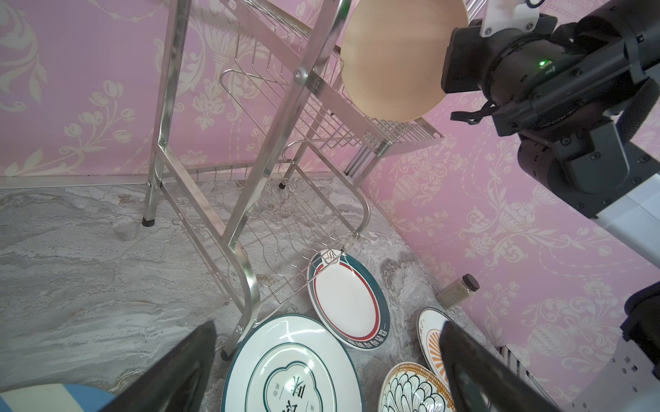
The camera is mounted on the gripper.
Vertical direction from the gripper axis to the cream plate at (292, 371) in wrist view	down
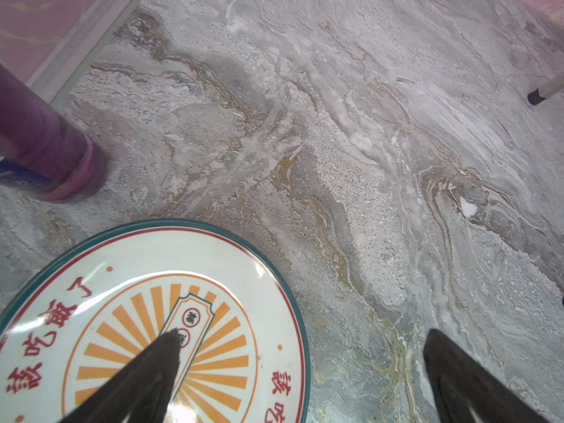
Vertical direction from the gripper axis to the purple bottle at (9, 141) in wrist view	up
